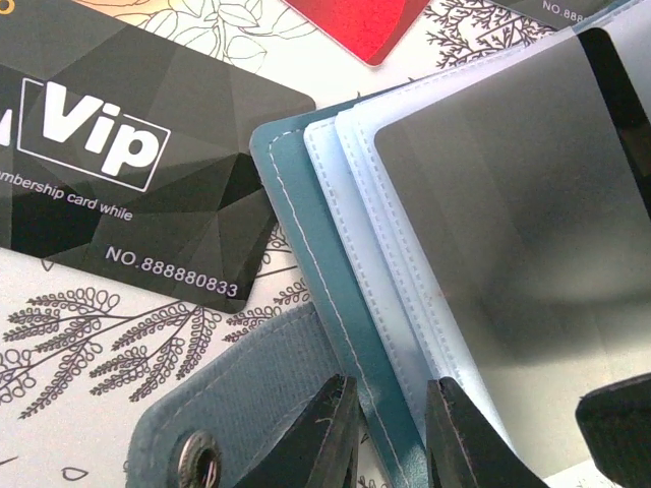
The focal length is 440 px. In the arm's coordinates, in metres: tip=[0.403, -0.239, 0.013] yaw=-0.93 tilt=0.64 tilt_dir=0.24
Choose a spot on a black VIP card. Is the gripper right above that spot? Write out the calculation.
Black VIP card: at (109, 117)
Where the gripper would land: (393, 401)
Gap right in the image ~ -0.061 m
Gap up in the image ~ 0.060 m
Image right, in the arm's axes = (cos(yaw), sin(yaw)) = (cos(-0.93), sin(-0.93)) = (0.598, -0.802)
Image up, in the arm's axes = (-sin(yaw), cos(yaw)) = (0.802, 0.598)
Move = gap right * image right + gap up * image up = -0.061 * (0.598, -0.802) + 0.060 * (0.802, 0.598) = (0.012, 0.085) m
Target = tip + move = (0.403, -0.239) + (0.012, 0.085) = (0.415, -0.154) m
Length of the move = sqrt(0.012**2 + 0.085**2) = 0.086 m
Lined up (within 0.02 m)? 0.086 >= 0.02, so no
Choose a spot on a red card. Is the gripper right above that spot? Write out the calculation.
Red card: at (366, 24)
Where the gripper would land: (393, 401)
Gap right in the image ~ -0.005 m
Gap up in the image ~ 0.091 m
Image right, in the arm's axes = (cos(yaw), sin(yaw)) = (cos(-0.93), sin(-0.93)) = (0.598, -0.802)
Image up, in the arm's axes = (-sin(yaw), cos(yaw)) = (0.802, 0.598)
Move = gap right * image right + gap up * image up = -0.005 * (0.598, -0.802) + 0.091 * (0.802, 0.598) = (0.070, 0.058) m
Target = tip + move = (0.403, -0.239) + (0.070, 0.058) = (0.473, -0.181) m
Length of the move = sqrt(0.070**2 + 0.058**2) = 0.091 m
Lined up (within 0.02 m)? 0.091 >= 0.02, so no
